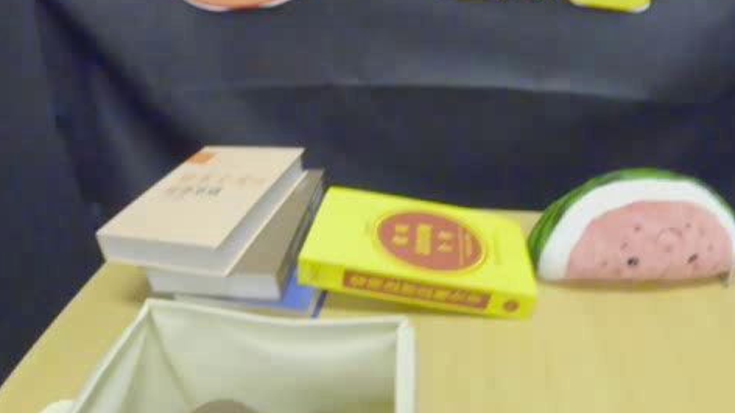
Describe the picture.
A wooden-looking table holds a stack of books, a yellow book, a watermelon-slice plush and an open off-white box, with a dark cloth behind them.
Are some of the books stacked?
Yes, there is a stack of books on the left side of the table.
How long is the yellow book at pixel column 421, row 253 please? In cm, please.
25.7
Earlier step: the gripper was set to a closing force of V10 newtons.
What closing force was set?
V10 newtons
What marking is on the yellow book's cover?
It has a red oval with yellow writing inside it.
